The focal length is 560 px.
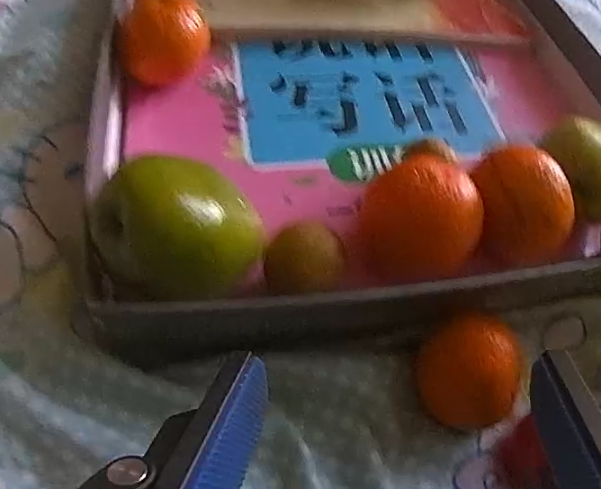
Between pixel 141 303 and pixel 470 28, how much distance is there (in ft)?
0.737

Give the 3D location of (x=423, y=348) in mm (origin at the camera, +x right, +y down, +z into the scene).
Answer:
(37, 33, 166)

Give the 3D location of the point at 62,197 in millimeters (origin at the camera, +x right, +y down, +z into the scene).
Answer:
(-86, -15, 185)

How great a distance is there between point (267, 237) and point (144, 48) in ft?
0.305

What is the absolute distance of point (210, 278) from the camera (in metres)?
0.143

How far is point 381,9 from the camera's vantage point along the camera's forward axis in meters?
0.267

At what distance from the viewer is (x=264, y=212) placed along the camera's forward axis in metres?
0.195

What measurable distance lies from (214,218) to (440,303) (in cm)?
7.0

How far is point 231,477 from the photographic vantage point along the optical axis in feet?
0.312

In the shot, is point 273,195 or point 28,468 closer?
point 28,468

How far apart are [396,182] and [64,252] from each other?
0.363 ft

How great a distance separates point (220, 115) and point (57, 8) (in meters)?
0.113

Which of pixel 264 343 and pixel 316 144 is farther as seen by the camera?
pixel 316 144

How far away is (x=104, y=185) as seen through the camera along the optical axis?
0.465 feet

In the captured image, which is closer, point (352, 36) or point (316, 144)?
point (316, 144)

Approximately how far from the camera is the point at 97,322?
14.2 cm

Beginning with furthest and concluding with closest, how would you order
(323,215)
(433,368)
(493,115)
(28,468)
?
1. (493,115)
2. (323,215)
3. (433,368)
4. (28,468)

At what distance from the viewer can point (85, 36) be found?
0.744ft

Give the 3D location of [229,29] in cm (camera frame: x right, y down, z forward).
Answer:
(-3.6, -10.0, 24.5)

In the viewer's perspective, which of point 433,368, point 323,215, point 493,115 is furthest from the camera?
point 493,115

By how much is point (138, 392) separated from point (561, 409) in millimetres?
110

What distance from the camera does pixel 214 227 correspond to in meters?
0.142

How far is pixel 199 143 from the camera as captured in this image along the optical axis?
0.692 ft
